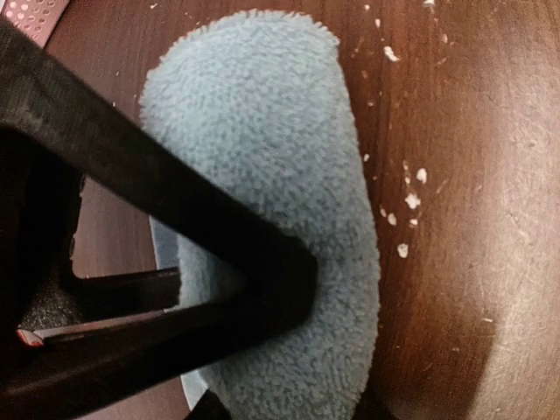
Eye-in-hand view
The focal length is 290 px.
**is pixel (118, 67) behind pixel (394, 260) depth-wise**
Yes

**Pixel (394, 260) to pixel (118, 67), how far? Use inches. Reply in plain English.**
Somewhere around 7.6 inches.

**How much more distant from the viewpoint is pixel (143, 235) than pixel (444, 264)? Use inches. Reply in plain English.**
Around 2.6 inches deeper.

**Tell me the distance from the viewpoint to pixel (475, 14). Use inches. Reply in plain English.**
I'd say 2.5 inches.

